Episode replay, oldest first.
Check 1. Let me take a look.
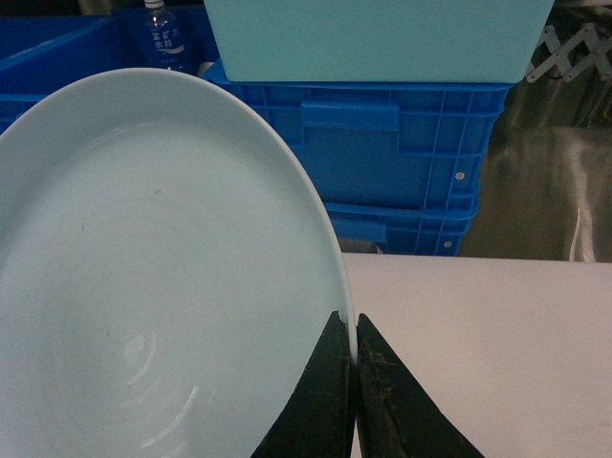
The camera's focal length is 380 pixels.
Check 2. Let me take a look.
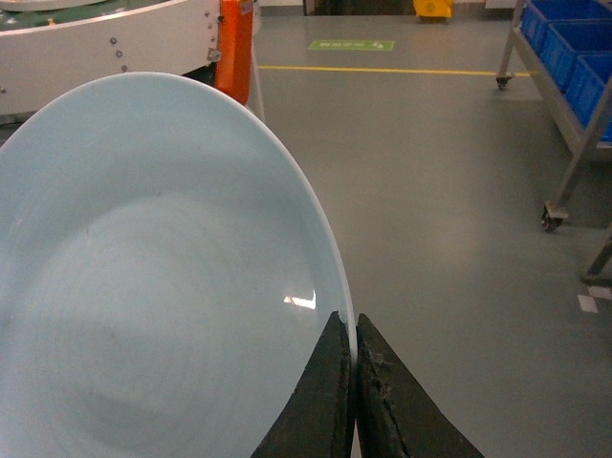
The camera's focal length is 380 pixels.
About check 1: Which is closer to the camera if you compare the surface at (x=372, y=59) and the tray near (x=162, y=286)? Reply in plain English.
Closer: the tray near (x=162, y=286)
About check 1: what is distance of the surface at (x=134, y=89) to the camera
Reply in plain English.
The camera is 123 mm from the surface at (x=134, y=89).
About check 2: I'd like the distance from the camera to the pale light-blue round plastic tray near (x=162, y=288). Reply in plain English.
Estimated at 133 mm.
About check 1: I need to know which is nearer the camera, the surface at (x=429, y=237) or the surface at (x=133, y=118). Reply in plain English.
The surface at (x=133, y=118) is the nearer one.
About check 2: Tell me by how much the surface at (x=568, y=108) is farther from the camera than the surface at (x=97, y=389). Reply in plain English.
I'd say 1401 mm.
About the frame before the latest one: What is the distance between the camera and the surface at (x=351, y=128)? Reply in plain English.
About 405 mm.
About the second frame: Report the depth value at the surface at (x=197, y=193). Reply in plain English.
Roughly 133 mm.
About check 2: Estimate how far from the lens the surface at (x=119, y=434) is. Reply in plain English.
The camera is 128 mm from the surface at (x=119, y=434).
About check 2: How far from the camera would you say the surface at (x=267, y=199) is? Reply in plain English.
120 mm from the camera.
